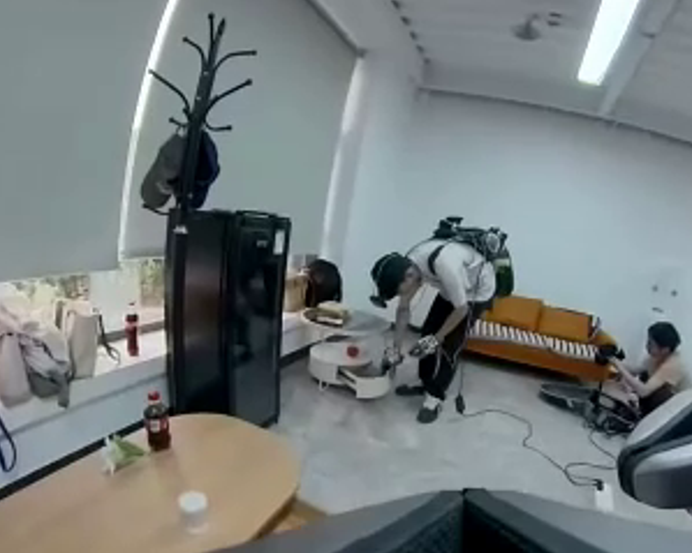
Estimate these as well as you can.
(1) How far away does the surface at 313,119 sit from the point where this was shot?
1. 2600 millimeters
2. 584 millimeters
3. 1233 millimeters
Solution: 1.
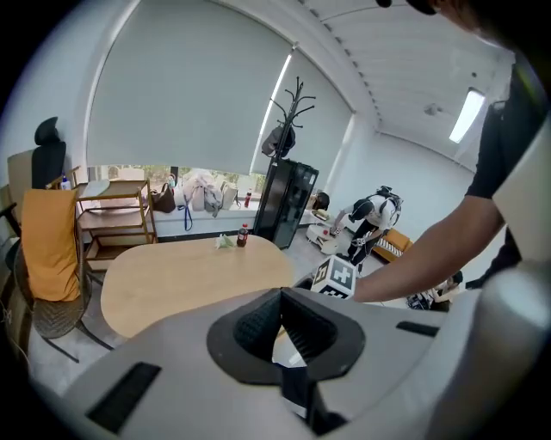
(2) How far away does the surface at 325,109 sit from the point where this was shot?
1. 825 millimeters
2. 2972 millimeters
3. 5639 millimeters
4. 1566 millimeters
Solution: 4.
